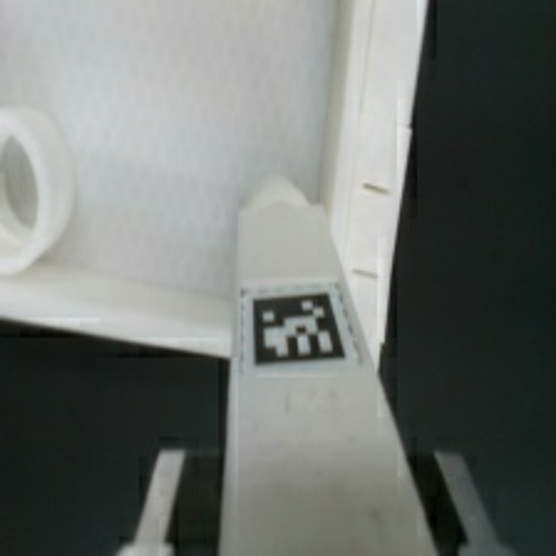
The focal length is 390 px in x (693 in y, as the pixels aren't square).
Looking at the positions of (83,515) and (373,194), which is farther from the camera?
(83,515)

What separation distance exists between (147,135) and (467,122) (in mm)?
148

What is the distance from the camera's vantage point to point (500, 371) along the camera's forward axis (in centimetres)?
20.8

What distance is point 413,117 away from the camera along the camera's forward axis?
0.604ft

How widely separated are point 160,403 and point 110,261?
0.044 m

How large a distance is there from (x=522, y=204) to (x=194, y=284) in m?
0.163

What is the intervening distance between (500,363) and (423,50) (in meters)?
0.101

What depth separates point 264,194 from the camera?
0.539 ft

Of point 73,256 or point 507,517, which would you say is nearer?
point 73,256

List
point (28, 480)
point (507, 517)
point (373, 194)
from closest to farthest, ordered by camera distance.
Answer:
point (373, 194) → point (28, 480) → point (507, 517)

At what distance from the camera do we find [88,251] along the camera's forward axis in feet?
0.560

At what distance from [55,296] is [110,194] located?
0.033 metres

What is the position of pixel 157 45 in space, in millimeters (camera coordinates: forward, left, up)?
(164, 52, 53)

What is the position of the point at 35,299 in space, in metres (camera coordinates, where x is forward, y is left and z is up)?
(0.147, 0.092, -0.005)

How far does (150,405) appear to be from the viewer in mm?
187

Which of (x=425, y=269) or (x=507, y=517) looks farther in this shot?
(x=507, y=517)

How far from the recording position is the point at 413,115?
0.184m

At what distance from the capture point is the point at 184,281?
178 millimetres

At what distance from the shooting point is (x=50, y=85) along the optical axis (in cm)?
16.1

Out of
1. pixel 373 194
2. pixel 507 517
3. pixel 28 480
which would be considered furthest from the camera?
pixel 507 517

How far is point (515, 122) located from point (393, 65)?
8.0cm

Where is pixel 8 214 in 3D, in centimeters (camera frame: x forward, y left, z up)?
(16.0, 11.2, 1.4)

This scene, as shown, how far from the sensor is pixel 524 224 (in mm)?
199
